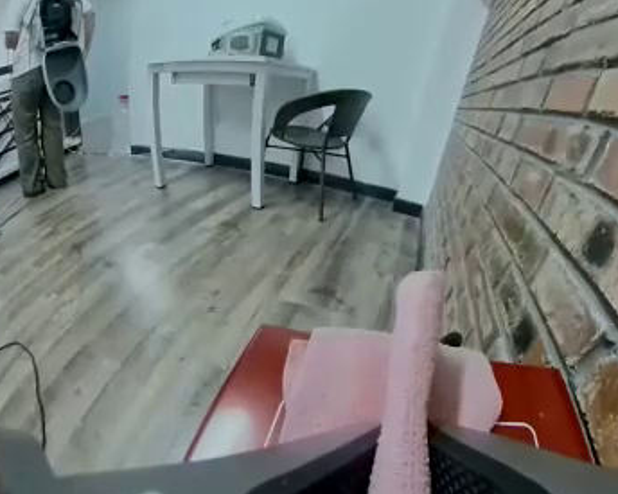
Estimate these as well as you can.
estimated depth of the chair at x=318, y=117	1789 mm
estimated depth of point x=220, y=367	735 mm
estimated depth of the cloth at x=410, y=372	88 mm
estimated depth of the white table at x=230, y=74	1369 mm
estimated depth of point x=372, y=198	1906 mm
estimated depth of point x=511, y=295	241 mm
far object point x=451, y=211 vs point x=216, y=399	point x=451, y=211
